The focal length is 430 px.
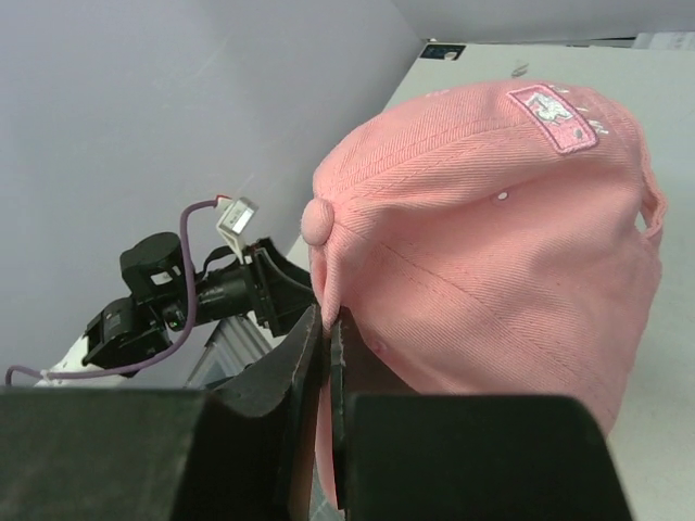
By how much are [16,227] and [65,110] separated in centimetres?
20.6

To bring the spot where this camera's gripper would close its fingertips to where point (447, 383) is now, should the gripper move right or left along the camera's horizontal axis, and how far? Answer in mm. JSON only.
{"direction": "right", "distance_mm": 42}

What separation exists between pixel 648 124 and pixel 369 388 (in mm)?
627

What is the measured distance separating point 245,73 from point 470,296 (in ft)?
2.51

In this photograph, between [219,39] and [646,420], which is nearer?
[646,420]

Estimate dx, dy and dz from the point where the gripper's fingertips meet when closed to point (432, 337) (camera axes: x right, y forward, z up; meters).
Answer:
(0.035, -0.008, -0.007)

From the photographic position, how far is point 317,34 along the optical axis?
2.662 feet

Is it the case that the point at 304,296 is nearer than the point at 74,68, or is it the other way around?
the point at 304,296

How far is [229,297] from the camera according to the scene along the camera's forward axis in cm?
49.7

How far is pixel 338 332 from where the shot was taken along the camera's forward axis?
0.374 feet

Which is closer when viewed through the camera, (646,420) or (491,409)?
(491,409)

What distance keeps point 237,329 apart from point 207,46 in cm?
56.1

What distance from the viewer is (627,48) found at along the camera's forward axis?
599 millimetres

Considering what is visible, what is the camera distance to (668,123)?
518mm

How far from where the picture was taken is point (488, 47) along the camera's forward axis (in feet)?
2.55

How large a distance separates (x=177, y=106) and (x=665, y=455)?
2.705ft

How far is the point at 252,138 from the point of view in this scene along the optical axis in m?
0.83

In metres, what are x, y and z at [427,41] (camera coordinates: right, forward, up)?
(0.172, 0.913, 0.487)

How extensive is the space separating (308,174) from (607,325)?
830 millimetres

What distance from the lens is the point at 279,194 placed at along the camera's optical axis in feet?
2.99

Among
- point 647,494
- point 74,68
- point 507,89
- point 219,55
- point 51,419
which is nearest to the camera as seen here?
point 51,419

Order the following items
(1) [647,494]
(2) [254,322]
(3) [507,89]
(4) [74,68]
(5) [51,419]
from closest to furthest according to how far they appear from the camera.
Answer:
1. (5) [51,419]
2. (3) [507,89]
3. (1) [647,494]
4. (4) [74,68]
5. (2) [254,322]

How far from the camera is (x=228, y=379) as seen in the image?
0.89 metres

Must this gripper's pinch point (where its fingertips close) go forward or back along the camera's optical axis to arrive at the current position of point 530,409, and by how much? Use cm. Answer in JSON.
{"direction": "back", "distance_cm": 11.6}

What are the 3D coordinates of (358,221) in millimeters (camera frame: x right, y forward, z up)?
(3, 131, 14)

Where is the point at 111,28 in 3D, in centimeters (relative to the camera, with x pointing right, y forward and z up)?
(-36.0, 64.0, 36.3)

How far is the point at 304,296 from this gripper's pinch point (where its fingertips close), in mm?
342
